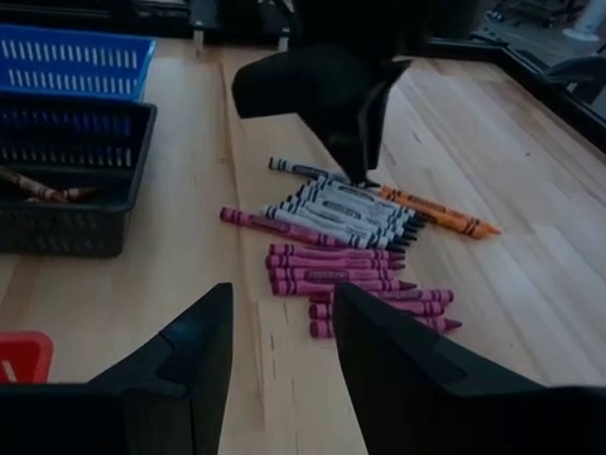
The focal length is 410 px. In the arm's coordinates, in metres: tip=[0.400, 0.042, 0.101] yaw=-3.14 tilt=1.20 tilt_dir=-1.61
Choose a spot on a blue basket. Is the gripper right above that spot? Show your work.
Blue basket: pixel (10, 58)
Where the gripper would land: (240, 452)
Gap right in the picture ≈ -0.213 m
Gap up in the picture ≈ 0.300 m
Picture right, in the arm's axes = (cos(yaw), sin(yaw)) = (cos(-3.14), sin(-3.14)) = (-1.000, -0.002)
Picture up, in the arm's axes = (-sin(yaw), cos(yaw)) = (0.002, -1.000)
Move = gap right × picture right + gap up × picture up = -0.213 × (-1.000, -0.002) + 0.300 × (0.002, -1.000) = (0.214, -0.300) m
New position = tip + move = (0.400, 0.042) + (0.214, -0.300) = (0.614, -0.258) m
Length of the move = √(0.214² + (-0.300)²) = 0.369 m
Lined up (within 0.02 m)? 0.369 ≥ 0.02, so no
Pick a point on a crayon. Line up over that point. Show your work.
Crayon: pixel (278, 228)
Where the gripper would land: (240, 452)
Gap right in the picture ≈ 0.023 m
Gap up in the picture ≈ 0.139 m
Picture right, in the arm's axes = (cos(yaw), sin(yaw)) = (cos(-3.14), sin(-3.14)) = (-1.000, -0.002)
Picture up, in the arm's axes = (-sin(yaw), cos(yaw)) = (0.002, -1.000)
Move = gap right × picture right + gap up × picture up = 0.023 × (-1.000, -0.002) + 0.139 × (0.002, -1.000) = (-0.023, -0.139) m
New position = tip + move = (0.400, 0.042) + (-0.023, -0.139) = (0.377, -0.097) m
Length of the move = √((-0.023)² + (-0.139)²) = 0.141 m
Already lined up (within 0.02 m)? 0.141 ≥ 0.02, so no
